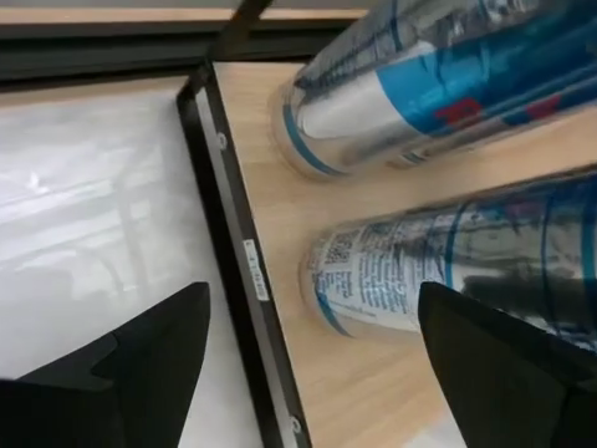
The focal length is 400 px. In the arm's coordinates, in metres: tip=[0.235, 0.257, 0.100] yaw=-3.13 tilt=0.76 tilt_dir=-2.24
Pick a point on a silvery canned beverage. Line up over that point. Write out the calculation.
Silvery canned beverage: at (549, 244)
Where the gripper would land: (187, 308)
Error right in the picture: about 0.033 m
Error up in the picture: about 0.011 m
Picture right, in the arm's axes = (cos(yaw), sin(yaw)) = (cos(-3.13), sin(-3.13)) = (-1.000, -0.012)
Picture up, in the arm's axes = (-sin(yaw), cos(yaw)) = (0.012, -1.000)
Move = error right * picture right + error up * picture up = 0.033 * (-1.000, -0.012) + 0.011 * (0.012, -1.000) = (-0.033, -0.011) m
Goal = tip + move = (0.235, 0.257) + (-0.033, -0.011) = (0.202, 0.246) m
Length of the move = sqrt((-0.033)^2 + (-0.011)^2) = 0.035 m
Already lined up (within 0.02 m)? 0.035 >= 0.02, so no
